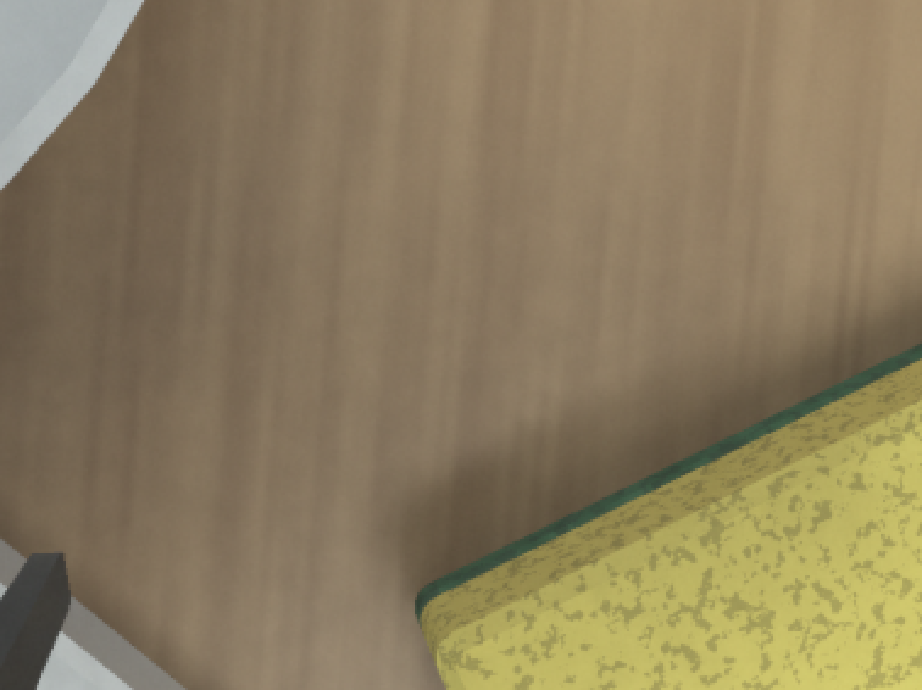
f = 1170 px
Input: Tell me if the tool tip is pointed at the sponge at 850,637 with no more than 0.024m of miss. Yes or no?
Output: No
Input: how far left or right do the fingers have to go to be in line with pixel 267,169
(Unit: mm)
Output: Best guess: 31mm left.
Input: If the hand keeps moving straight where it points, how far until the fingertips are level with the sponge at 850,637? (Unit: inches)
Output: About 0.6in along the axis.
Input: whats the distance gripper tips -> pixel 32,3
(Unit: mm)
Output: The gap is 83mm.
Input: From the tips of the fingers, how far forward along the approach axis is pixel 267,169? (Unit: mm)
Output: 51mm forward.
